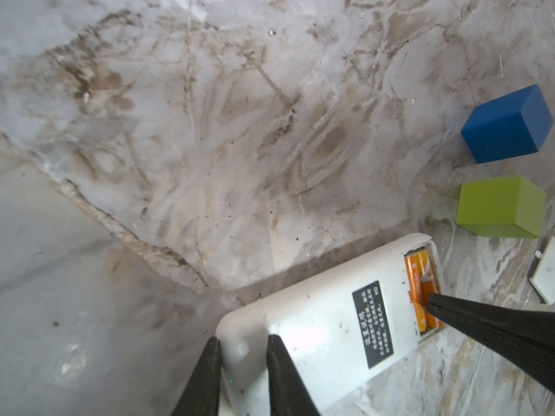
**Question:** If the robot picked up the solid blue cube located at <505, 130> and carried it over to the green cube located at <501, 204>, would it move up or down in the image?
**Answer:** Down.

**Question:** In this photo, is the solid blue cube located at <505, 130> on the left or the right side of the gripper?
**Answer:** Right.

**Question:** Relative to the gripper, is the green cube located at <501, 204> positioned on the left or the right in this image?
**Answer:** Right.

